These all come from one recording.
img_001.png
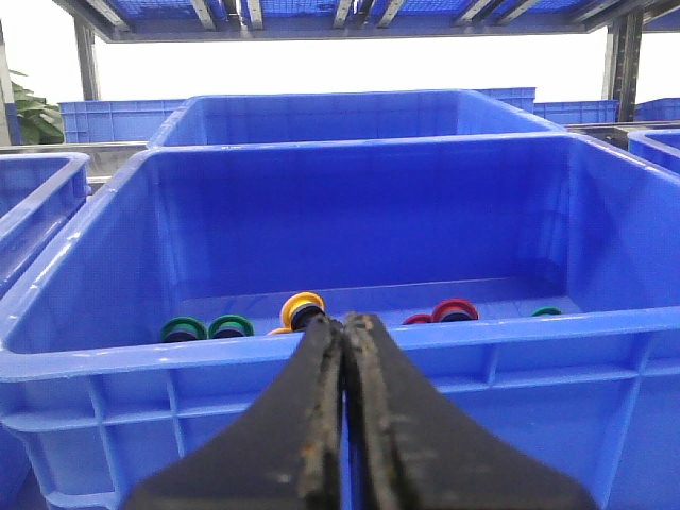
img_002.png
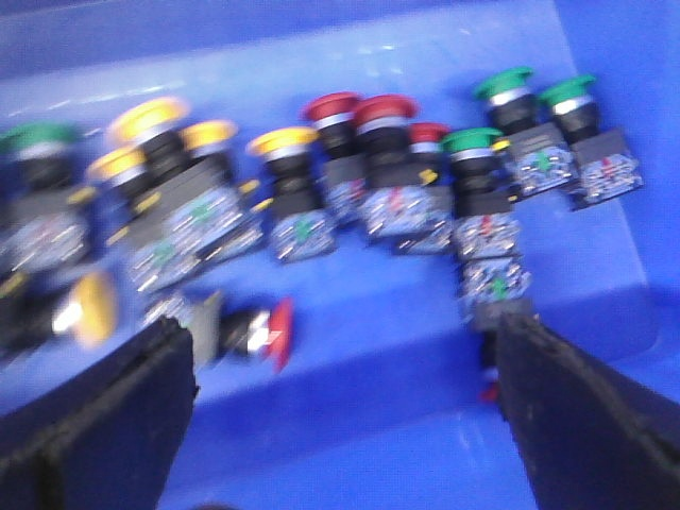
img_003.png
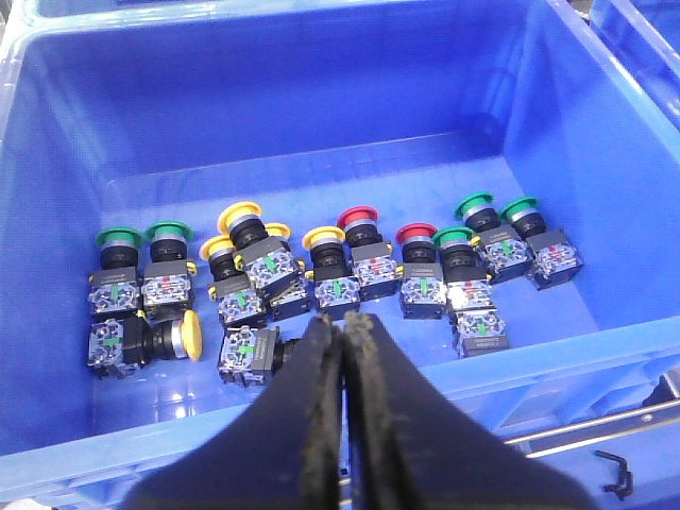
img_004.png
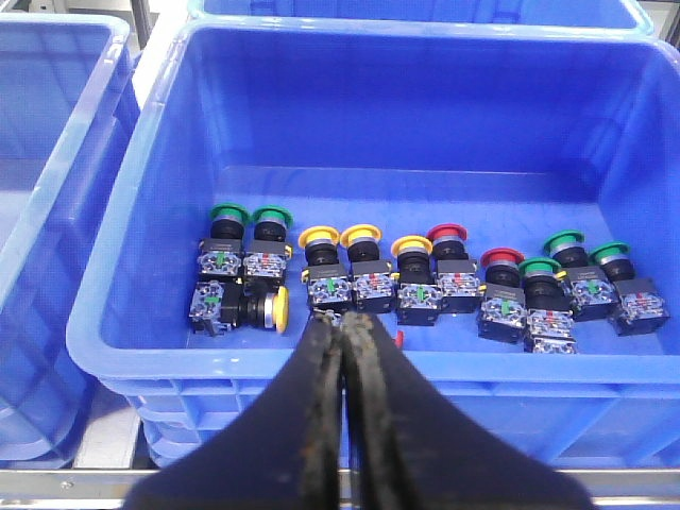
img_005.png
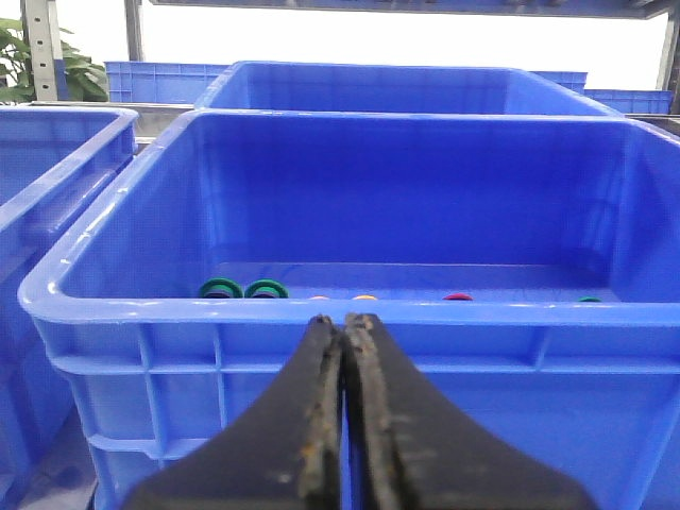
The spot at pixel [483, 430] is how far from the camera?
Around 7.2 cm.
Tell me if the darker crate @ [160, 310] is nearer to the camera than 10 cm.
Nope.
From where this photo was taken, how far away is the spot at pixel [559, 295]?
Around 51.0 cm.
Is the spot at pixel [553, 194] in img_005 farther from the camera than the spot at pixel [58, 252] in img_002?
Yep.
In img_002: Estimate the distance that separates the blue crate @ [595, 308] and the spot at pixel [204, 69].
Around 28.8 cm.
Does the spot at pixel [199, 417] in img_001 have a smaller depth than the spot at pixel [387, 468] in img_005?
Nope.
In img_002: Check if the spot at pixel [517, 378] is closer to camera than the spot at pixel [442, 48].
Yep.
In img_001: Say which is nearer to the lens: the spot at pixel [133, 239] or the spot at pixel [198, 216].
The spot at pixel [133, 239].
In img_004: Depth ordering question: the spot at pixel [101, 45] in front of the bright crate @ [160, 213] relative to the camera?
Nope.
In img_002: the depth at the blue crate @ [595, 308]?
Around 32.8 cm.
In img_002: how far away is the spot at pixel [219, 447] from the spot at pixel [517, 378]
Around 23.3 cm.
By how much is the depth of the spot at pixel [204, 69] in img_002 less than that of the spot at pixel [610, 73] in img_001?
172.0 cm.
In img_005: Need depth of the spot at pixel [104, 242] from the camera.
Around 26.9 cm.
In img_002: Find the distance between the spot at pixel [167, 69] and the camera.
Around 32.9 cm.
